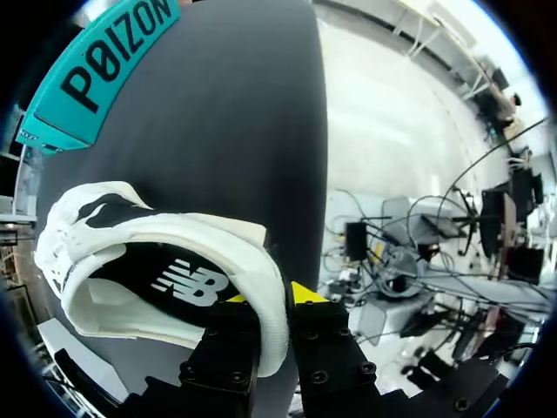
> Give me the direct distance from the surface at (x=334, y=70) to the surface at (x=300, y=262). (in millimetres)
1504 millimetres
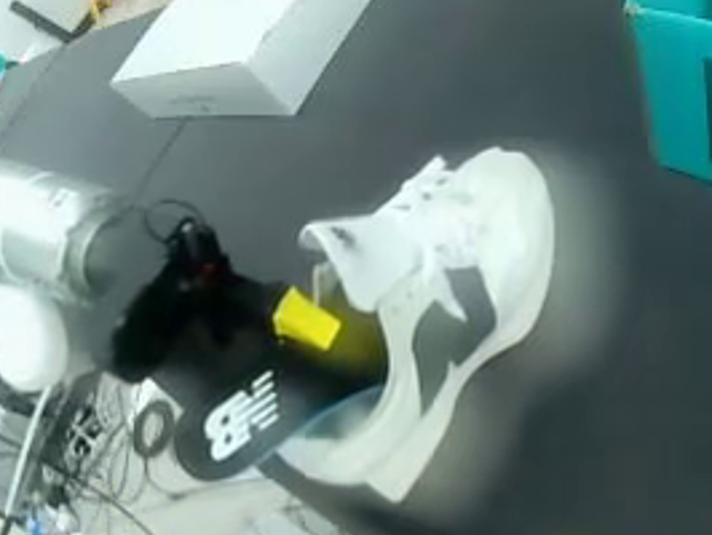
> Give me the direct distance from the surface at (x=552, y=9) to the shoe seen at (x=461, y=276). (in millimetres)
372 millimetres
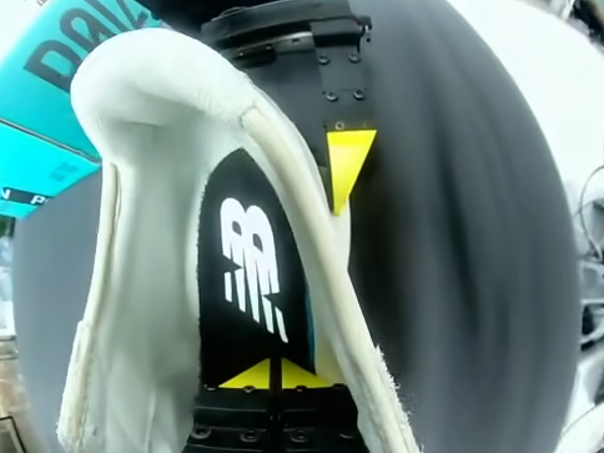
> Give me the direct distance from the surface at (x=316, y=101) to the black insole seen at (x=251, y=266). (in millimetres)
117 millimetres
